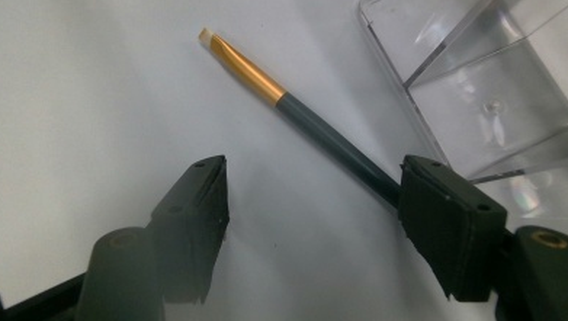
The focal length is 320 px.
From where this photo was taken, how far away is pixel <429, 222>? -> The depth is 8 centimetres.
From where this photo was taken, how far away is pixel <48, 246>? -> The depth is 11 centimetres.
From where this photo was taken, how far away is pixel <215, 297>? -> The depth is 11 centimetres.
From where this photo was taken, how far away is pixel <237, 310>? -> The depth is 11 centimetres.
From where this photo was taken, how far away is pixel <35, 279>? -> The depth is 11 centimetres.
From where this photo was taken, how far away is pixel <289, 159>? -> The depth is 12 centimetres.
